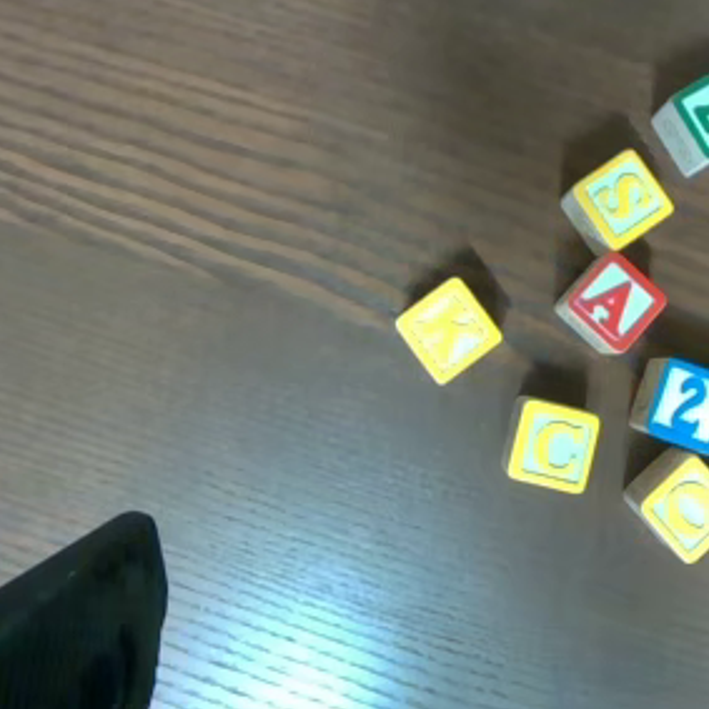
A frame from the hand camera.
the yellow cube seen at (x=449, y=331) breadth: 2.9 cm
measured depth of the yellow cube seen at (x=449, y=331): 30.6 cm
